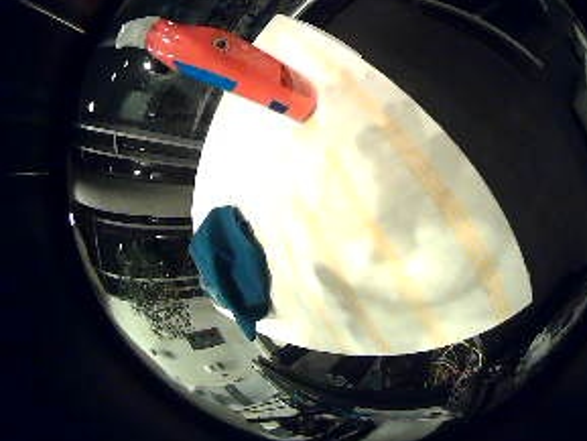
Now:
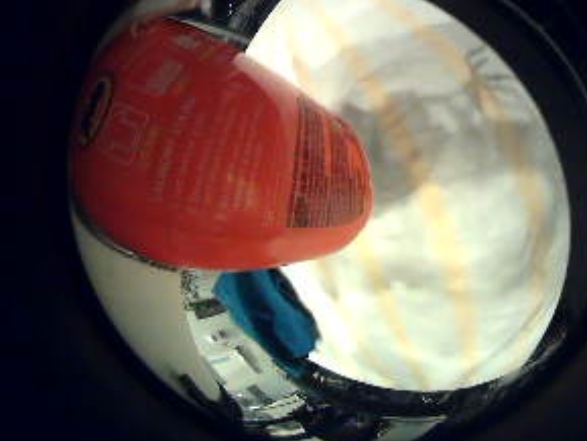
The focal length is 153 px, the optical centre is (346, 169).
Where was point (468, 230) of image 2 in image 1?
[322, 118]
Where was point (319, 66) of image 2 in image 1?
hidden
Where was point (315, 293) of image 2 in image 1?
[263, 217]
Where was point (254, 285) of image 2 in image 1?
[223, 233]
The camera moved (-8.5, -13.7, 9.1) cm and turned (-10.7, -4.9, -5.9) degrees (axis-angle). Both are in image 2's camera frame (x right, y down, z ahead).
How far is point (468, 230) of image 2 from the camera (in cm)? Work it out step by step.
In image 1: (322, 118)
Lens distortion: too large to triangulate
Depth ≈ 7.8 cm
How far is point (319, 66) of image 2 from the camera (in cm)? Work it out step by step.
In image 1: hidden, so can't triangulate
Depth ≈ 16.3 cm
